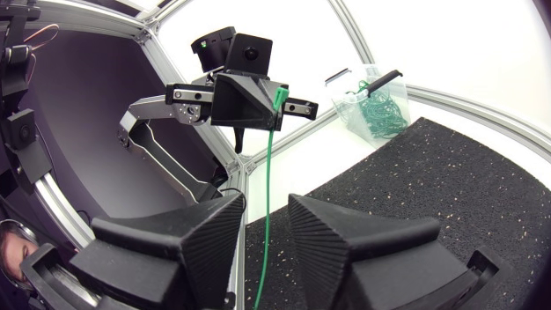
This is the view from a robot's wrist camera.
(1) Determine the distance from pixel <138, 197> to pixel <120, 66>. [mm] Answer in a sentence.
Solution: My estimate is 1624 mm.
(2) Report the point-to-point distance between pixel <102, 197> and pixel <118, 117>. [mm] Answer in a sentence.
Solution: My estimate is 873 mm.
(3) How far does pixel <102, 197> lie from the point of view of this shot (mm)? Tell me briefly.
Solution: Somewhere near 1008 mm.
